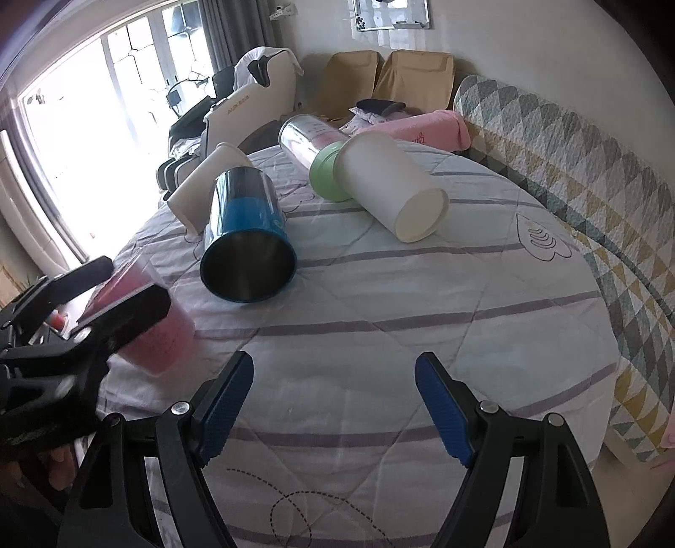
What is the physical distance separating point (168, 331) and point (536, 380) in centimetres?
22.5

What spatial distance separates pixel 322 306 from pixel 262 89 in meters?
1.799

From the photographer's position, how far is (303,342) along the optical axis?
156 millimetres

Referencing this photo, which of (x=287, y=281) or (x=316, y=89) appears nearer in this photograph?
(x=287, y=281)

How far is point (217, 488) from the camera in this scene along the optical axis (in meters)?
0.099

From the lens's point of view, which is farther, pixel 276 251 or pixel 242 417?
pixel 276 251

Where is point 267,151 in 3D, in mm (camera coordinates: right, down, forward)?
(-106, -217, 364)

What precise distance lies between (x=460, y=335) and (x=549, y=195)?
3.532 ft

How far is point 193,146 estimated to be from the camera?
1.326 metres

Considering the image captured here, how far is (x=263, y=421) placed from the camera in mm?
126

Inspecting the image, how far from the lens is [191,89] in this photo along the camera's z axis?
4.672 feet

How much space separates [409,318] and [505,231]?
135 mm

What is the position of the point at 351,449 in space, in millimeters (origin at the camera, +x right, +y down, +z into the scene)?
(9, 82, 113)

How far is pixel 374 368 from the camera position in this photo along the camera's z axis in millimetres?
140

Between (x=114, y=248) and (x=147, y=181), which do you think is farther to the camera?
(x=147, y=181)

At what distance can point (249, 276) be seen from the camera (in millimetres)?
170

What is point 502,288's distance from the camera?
160 mm

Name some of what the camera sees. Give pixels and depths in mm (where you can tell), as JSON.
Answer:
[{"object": "cup", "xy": [152, 333]}, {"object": "round quilted table", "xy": [422, 295], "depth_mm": 166}]
